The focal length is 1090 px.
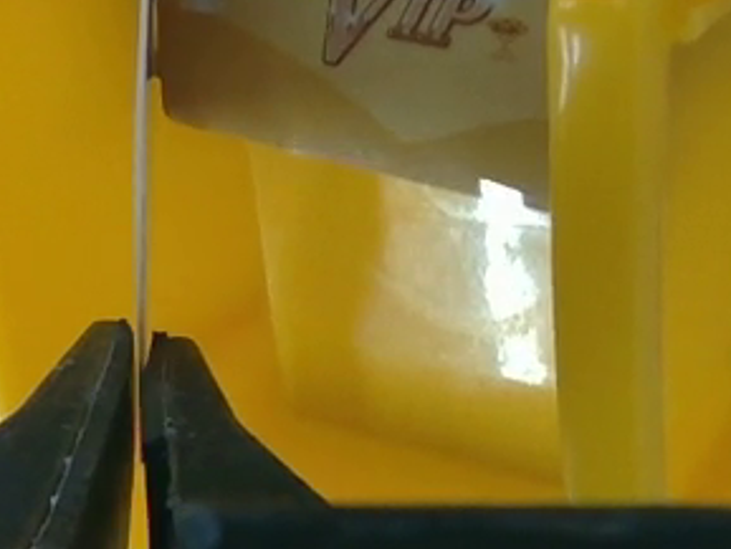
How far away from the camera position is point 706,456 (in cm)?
17.4

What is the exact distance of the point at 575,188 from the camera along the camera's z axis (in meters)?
0.113

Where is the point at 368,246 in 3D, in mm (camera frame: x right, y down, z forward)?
(0, -6, 226)

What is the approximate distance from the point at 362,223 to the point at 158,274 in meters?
0.043

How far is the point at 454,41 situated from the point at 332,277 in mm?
84

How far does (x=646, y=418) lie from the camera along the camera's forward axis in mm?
123

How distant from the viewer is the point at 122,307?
206 millimetres

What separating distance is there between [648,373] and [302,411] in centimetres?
14.3

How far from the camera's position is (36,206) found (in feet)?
0.607

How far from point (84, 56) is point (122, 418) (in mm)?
86

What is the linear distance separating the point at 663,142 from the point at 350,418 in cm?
14.8

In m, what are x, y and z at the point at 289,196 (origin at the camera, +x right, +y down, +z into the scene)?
(-0.017, -0.017, 0.231)

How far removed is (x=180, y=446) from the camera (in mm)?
99

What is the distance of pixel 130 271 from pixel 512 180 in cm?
7.9

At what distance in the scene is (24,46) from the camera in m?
0.176

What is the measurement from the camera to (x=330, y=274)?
234 mm

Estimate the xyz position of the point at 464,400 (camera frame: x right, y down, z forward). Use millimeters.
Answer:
(19, 25, 229)

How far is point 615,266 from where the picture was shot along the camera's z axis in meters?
0.115

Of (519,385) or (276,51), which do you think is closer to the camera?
(276,51)
